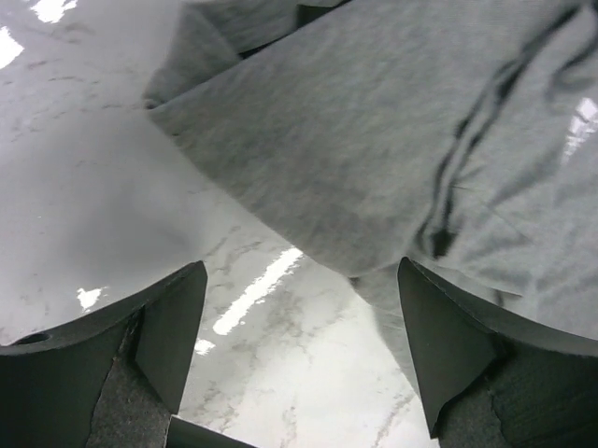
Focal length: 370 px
> Is the grey cloth near (397, 130) located on the left relative to the gripper in this image?
no
